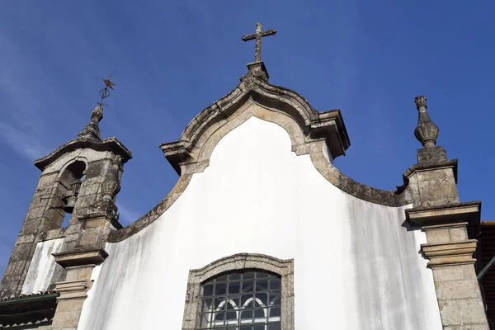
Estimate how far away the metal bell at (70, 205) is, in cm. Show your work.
Endpoints: (73, 195), (66, 213)
True span ≈ 35.4 cm
Span in pixels = √((73 - 66)² + (213 - 195)²) = 19 px
Focal length ≈ 570 px
Distance = focal length × true span / span in pixels = 570 × 35.4 / 19 = 1062.0 cm
